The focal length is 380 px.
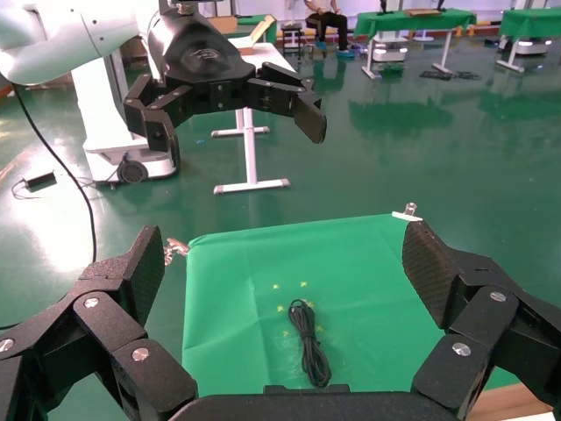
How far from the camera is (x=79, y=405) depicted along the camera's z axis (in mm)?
1016

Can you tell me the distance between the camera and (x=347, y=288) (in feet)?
2.742

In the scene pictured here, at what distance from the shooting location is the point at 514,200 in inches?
77.43

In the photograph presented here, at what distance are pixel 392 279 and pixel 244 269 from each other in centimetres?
33.0

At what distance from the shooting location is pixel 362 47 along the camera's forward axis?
4562 millimetres

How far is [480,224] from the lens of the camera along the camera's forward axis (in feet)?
5.895

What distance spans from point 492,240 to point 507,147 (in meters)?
1.070

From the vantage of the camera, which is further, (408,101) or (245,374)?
(408,101)

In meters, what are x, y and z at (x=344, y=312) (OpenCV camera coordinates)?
(0.127, 0.207, 0.778)

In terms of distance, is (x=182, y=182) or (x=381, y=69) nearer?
(x=182, y=182)

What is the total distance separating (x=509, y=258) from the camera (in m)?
1.608

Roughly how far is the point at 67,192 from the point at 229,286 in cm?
168.6

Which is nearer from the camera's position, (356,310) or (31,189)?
(356,310)

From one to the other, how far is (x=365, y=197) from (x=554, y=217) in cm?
86.7

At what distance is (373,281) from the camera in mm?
855

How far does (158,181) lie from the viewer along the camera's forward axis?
7.082ft

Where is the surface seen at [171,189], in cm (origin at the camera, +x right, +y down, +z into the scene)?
(-60.6, -11.3, 208.5)

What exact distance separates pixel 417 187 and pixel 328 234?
1.250 meters

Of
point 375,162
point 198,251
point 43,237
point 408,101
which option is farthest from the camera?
point 408,101

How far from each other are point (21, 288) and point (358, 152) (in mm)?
1932

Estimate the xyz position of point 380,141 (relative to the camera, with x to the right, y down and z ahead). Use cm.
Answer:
(65.5, -45.2, 256.0)

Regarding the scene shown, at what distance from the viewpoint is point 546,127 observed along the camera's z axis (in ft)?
9.025

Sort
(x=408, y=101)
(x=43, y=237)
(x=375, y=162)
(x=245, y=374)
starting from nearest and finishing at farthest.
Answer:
(x=245, y=374)
(x=43, y=237)
(x=375, y=162)
(x=408, y=101)
